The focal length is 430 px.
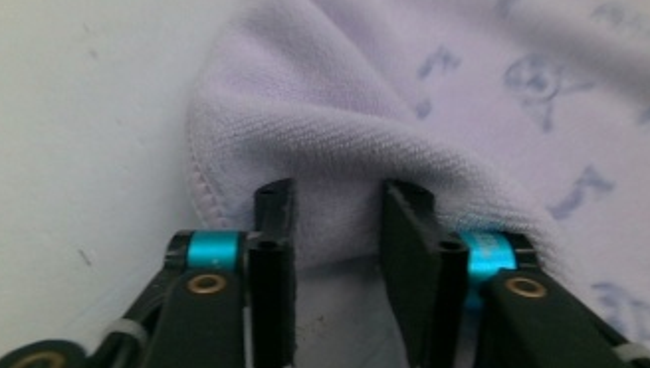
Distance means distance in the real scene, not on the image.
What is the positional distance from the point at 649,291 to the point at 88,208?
157 millimetres

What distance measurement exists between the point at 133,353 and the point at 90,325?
51mm

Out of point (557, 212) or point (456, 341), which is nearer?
point (456, 341)

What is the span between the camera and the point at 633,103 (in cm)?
15.5

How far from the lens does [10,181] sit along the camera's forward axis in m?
0.12

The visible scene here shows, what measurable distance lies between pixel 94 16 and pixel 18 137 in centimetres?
5.1

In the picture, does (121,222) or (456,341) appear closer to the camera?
(456,341)

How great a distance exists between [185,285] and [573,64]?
0.16 meters

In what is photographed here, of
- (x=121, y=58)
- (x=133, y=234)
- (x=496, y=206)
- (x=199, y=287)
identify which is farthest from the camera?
(x=121, y=58)

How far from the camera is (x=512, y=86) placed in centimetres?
15.2

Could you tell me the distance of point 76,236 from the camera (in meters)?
0.11

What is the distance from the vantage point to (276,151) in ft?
0.32

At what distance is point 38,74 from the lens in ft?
0.43

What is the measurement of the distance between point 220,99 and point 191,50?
0.151 feet

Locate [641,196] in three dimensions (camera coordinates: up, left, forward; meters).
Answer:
(-0.004, -0.097, 0.138)

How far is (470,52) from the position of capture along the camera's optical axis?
0.16 m

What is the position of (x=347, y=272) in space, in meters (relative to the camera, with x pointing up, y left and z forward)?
(-0.020, -0.005, 0.097)

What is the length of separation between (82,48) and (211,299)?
0.378ft

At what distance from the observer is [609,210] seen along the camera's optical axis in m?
0.13

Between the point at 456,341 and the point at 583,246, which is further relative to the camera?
the point at 583,246

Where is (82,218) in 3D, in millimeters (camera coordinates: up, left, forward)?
(-9, 66, 113)

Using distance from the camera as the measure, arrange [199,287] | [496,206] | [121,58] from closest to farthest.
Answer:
[199,287] < [496,206] < [121,58]

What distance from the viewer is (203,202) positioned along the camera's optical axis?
9.7cm
